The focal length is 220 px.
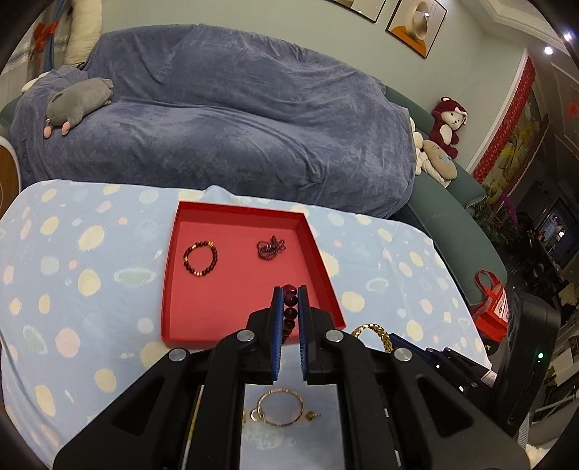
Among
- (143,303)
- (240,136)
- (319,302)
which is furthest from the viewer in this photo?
(240,136)

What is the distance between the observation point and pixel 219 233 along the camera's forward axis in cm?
39.3

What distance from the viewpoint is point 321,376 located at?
0.209 feet

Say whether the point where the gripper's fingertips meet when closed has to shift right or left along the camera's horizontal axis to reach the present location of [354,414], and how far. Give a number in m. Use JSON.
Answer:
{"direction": "right", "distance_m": 0.017}

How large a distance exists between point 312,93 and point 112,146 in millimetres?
1073

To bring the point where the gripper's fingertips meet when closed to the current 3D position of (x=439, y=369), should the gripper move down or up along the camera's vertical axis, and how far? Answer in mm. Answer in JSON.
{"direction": "down", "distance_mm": 82}

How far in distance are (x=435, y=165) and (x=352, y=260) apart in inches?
63.29

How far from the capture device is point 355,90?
1201 millimetres

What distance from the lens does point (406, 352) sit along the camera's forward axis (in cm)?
6.5

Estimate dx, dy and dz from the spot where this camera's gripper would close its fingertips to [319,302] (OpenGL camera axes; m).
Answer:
(0.049, -0.076, -0.222)

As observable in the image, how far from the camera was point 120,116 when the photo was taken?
0.672 meters

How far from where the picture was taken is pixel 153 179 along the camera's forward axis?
2.450ft

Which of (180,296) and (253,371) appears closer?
(253,371)

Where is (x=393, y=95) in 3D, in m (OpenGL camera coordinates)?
(0.818, 1.103, -1.376)

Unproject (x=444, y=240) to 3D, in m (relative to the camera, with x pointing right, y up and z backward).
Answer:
(0.774, -0.029, -0.922)

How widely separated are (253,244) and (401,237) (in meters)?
0.438

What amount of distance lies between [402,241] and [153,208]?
25.00 inches

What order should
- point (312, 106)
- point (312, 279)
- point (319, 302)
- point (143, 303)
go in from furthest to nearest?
point (312, 106) > point (312, 279) > point (319, 302) > point (143, 303)

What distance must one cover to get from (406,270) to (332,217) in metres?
0.234

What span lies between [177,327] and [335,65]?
1618 mm

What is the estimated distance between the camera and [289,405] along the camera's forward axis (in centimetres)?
22.6

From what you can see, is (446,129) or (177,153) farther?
(446,129)

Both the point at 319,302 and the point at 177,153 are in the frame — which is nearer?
the point at 319,302

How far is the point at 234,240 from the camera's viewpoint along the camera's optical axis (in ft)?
1.288

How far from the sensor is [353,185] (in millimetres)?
1020

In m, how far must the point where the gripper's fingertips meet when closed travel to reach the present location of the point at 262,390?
0.196

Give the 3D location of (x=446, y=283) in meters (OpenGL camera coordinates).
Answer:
(0.458, -0.141, -0.524)
